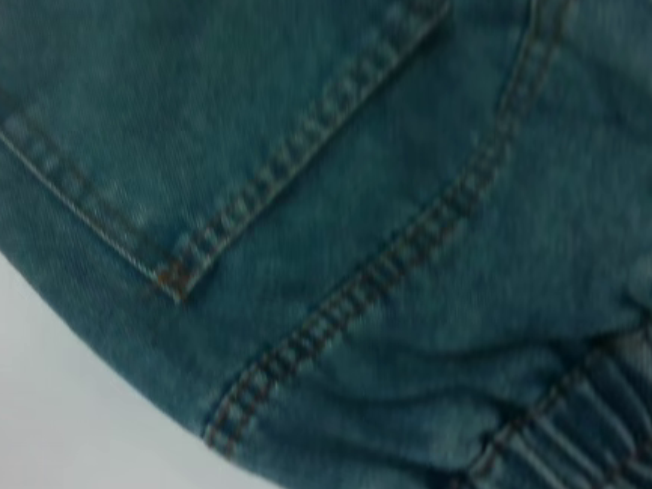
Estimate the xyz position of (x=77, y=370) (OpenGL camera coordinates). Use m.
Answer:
(-0.077, -0.039, -0.286)

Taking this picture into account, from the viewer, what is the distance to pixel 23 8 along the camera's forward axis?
0.996ft

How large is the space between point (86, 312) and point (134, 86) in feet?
0.240

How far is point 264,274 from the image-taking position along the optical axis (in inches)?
10.65

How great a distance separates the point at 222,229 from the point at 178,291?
2.3 centimetres

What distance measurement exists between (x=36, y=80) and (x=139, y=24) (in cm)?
3.9

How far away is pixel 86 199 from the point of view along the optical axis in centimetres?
28.5

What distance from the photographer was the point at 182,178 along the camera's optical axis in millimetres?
279

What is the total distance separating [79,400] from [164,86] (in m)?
0.102

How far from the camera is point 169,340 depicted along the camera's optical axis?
27.3 cm

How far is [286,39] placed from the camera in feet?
0.919

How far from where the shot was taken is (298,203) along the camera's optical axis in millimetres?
271

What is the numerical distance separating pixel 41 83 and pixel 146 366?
0.331 ft

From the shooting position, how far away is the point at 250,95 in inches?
11.02

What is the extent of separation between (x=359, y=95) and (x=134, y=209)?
7.7 cm

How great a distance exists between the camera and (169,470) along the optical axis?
0.276m

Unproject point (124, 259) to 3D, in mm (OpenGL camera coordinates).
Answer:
(-62, -5, -280)

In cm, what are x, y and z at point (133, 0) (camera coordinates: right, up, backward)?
(-6.3, 8.0, -29.5)
